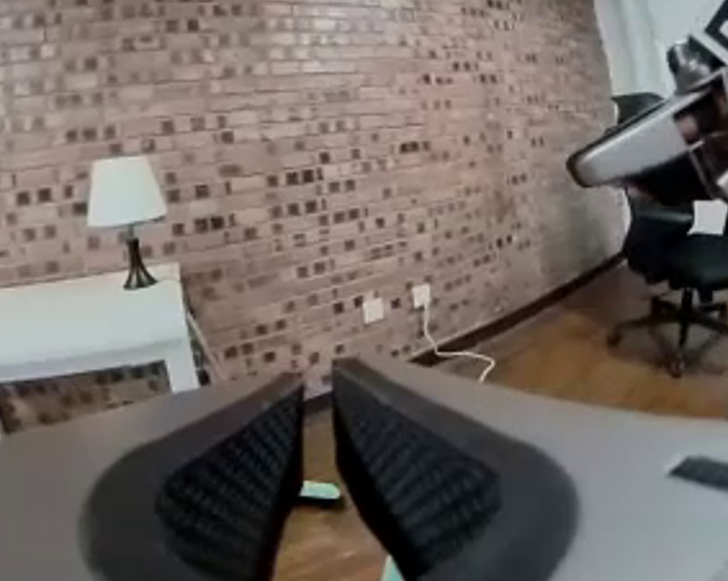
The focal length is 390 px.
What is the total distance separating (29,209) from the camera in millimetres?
917

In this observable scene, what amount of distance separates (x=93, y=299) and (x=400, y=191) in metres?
1.18

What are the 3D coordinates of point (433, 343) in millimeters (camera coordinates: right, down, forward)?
(317, 245, 1844)

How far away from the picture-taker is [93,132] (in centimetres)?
94.9

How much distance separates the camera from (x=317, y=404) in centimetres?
159.8

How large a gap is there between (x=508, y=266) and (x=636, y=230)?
25.20 inches

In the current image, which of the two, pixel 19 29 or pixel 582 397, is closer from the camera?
pixel 19 29

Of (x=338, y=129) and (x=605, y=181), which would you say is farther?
(x=338, y=129)

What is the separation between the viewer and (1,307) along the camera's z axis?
0.78m

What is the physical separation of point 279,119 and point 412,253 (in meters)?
0.79

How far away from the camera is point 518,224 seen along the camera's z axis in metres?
1.97

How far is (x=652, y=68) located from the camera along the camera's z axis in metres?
1.84

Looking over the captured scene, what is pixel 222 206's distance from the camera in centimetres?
122.3

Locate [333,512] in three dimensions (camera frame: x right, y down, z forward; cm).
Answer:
(-7.4, 66.1, 113.9)

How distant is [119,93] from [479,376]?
69.61 inches

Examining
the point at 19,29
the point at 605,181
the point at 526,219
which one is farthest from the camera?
the point at 526,219

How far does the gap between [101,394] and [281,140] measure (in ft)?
3.60

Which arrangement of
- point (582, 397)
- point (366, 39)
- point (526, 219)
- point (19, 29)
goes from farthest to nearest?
point (526, 219), point (582, 397), point (366, 39), point (19, 29)

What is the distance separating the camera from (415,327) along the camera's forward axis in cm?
176.5

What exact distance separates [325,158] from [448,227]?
672mm

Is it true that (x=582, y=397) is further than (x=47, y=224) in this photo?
Yes

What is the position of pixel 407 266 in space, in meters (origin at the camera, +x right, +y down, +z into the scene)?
(0.185, -0.099, 1.665)

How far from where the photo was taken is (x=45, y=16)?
0.75m
